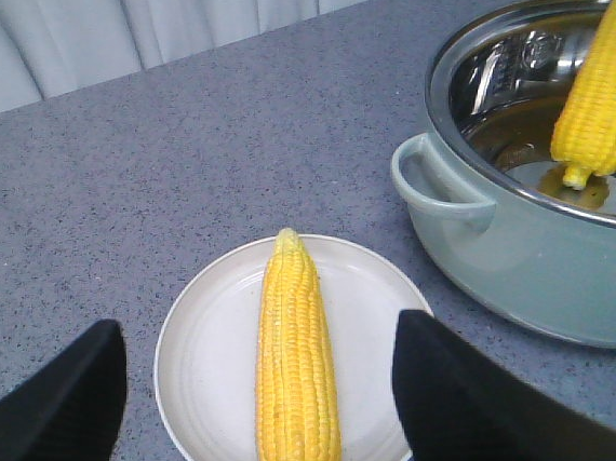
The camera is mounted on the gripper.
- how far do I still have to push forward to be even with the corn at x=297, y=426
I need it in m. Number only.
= 0.141
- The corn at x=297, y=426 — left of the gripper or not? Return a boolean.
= False
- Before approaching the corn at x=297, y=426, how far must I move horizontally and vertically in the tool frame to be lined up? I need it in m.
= right: 0.025, down: 0.156
